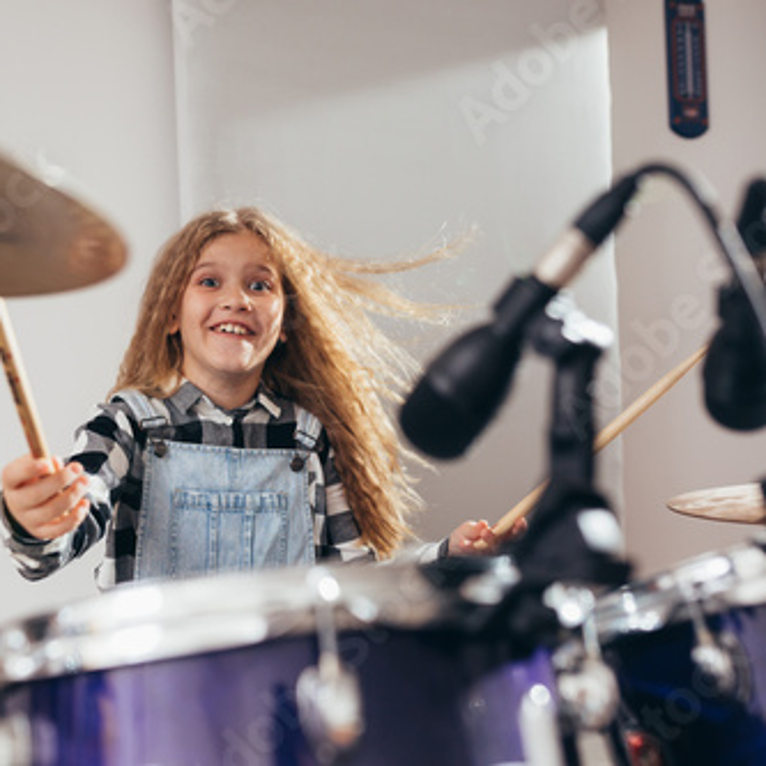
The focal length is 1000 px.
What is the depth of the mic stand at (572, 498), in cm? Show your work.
Opposite edges: (563, 300), (563, 581)
Actual size parallel to the image plane ≈ 15.7 cm
Size in the image = 581 − 300 = 281 px
Distance = focal length × actual size / size in the image = 1000 × 15.7 / 281 = 55.9 cm
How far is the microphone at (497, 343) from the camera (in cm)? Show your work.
Opposite edges: (616, 184), (432, 459)
Actual size parallel to the image plane ≈ 19.2 cm
Size in the image = √((616 − 432)² + (459 − 184)²) = 331 px
Distance = focal length × actual size / size in the image = 1000 × 19.2 / 331 = 58.0 cm
